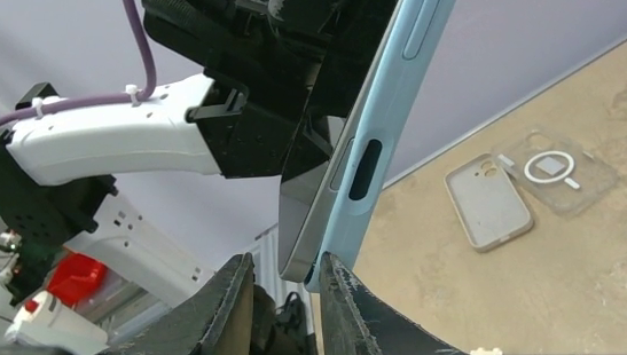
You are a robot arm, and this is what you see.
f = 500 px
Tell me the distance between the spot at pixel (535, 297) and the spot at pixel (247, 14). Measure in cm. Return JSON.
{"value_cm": 42.4}
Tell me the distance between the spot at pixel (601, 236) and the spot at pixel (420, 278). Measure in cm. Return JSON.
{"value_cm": 20.6}
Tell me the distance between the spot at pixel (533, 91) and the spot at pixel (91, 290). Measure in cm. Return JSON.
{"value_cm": 115.4}
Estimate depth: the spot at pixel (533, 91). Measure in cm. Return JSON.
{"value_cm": 78.8}
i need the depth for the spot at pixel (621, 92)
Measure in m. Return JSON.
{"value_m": 0.639}
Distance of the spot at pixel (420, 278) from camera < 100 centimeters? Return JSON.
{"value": true}
